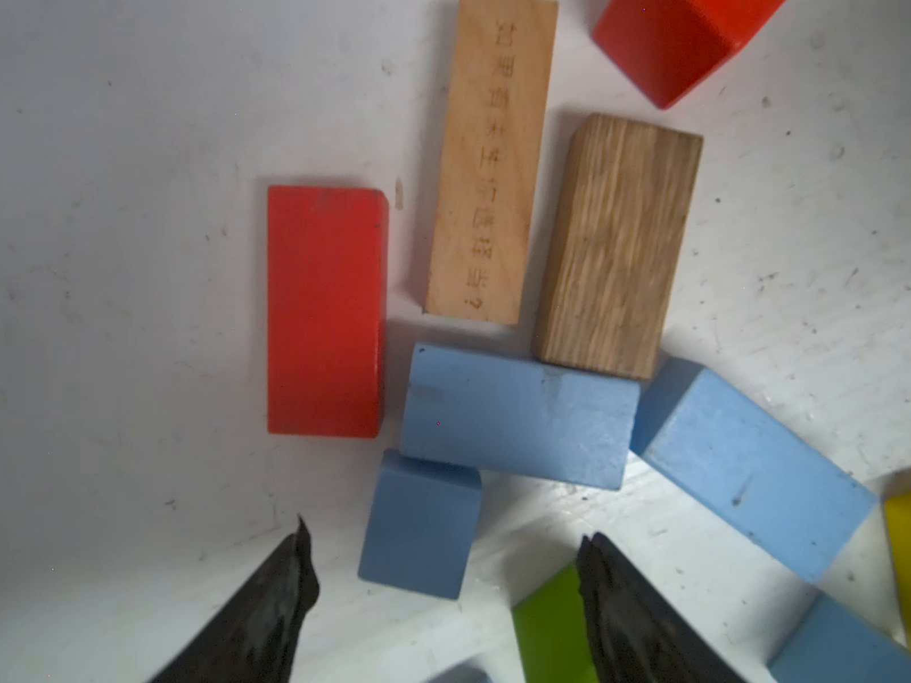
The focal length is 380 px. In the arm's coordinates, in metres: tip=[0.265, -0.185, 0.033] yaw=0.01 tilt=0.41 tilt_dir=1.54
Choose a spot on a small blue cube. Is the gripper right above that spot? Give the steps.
Small blue cube: pixel (417, 519)
Where the gripper would land: (442, 528)
Error right in the picture ≈ -0.006 m
Error up in the picture ≈ 0.002 m
Picture right, in the arm's axes = (cos(yaw), sin(yaw)) = (cos(0.01), sin(0.01)) = (1.000, 0.010)
Picture up, in the arm's axes = (-sin(yaw), cos(yaw)) = (-0.010, 1.000)
Move = error right × picture right + error up × picture up = -0.006 × (1.000, 0.010) + 0.002 × (-0.010, 1.000) = (-0.006, 0.002) m
Goal = tip + move = (0.265, -0.185) + (-0.006, 0.002) = (0.259, -0.183) m
Distance to move = √((-0.006)² + 0.002²) = 0.006 m
Lined up (within 0.02 m)? 0.006 < 0.02, so yes
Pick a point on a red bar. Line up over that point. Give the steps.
Red bar: pixel (323, 308)
Where the gripper would land: (442, 528)
Error right in the picture ≈ -0.030 m
Error up in the picture ≈ 0.056 m
Picture right, in the arm's axes = (cos(yaw), sin(yaw)) = (cos(0.01), sin(0.01)) = (1.000, 0.010)
Picture up, in the arm's axes = (-sin(yaw), cos(yaw)) = (-0.010, 1.000)
Move = error right × picture right + error up × picture up = -0.030 × (1.000, 0.010) + 0.056 × (-0.010, 1.000) = (-0.031, 0.056) m
Goal = tip + move = (0.265, -0.185) + (-0.031, 0.056) = (0.234, -0.129) m
Distance to move = √((-0.031)² + 0.056²) = 0.064 m
Lined up to begin with (within 0.02 m)? 0.064 ≥ 0.02, so no
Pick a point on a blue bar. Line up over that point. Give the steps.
Blue bar: pixel (520, 414)
Where the gripper would land: (442, 528)
Error right in the picture ≈ 0.021 m
Error up in the picture ≈ 0.030 m
Picture right, in the arm's axes = (cos(yaw), sin(yaw)) = (cos(0.01), sin(0.01)) = (1.000, 0.010)
Picture up, in the arm's axes = (-sin(yaw), cos(yaw)) = (-0.010, 1.000)
Move = error right × picture right + error up × picture up = 0.021 × (1.000, 0.010) + 0.030 × (-0.010, 1.000) = (0.021, 0.030) m
Goal = tip + move = (0.265, -0.185) + (0.021, 0.030) = (0.286, -0.155) m
Distance to move = √(0.021² + 0.030²) = 0.037 m
Lined up to begin with (within 0.02 m)? 0.037 ≥ 0.02, so no
